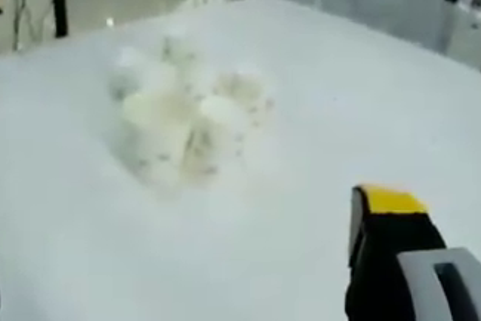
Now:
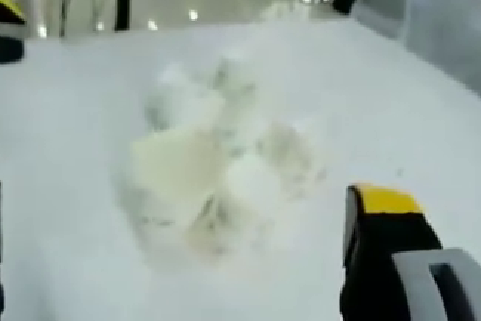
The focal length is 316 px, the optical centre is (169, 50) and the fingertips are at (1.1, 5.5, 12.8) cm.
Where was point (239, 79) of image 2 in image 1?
[181, 51]
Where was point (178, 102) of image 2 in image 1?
[141, 74]
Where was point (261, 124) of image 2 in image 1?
[209, 77]
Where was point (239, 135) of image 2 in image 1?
[195, 87]
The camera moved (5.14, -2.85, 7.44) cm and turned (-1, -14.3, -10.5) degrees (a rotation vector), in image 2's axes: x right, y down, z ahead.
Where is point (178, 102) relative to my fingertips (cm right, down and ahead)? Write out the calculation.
Same point in image 1: (141, 74)
Lens distortion: small
Corrected for the turn = (141, 74) rotated by (1, 14.3, 10.5) degrees = (216, 70)
Shift in x = 216 - 178 = 38 px
Pixels from centre = 216 - 169 = 47 px
Depth = (focal length * move right - pixels from centre * move ahead) / shift = (316 * 5.14 - 47 * 7.44) / 38 = (1624.24 - 349.68) / 38 = 1274.56 / 38 = 33.5 cm
Right of the camera = (x - centre x) * depth / focal length = (178 - 169) * 33.5 / 316 = 1.0 cm
Down from the camera = (y - centre y) * depth / focal length = (102 - 50) * 33.5 / 316 = 5.5 cm
From the fingertips = (right, down, depth) - fingertips = (1.0, 5.5, 33.5) - (1.1, 5.5, 12.8) = (-0.1, 0.0, 20.7) cm
Between the fingers? no
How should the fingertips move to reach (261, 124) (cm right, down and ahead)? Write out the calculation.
Same point in image 1: (209, 77)
Lens distortion: too large to triangulate
Depth by eye ~ 30.2 cm
Right of the camera ~ 9.2 cm
Down from the camera ~ 7.5 cm
From the fingertips = (right, down, depth) - fingertips = (9.2, 7.5, 30.2) - (1.1, 5.5, 12.8) = (8.1, 2.0, 17.4) cm
Between the fingers? no
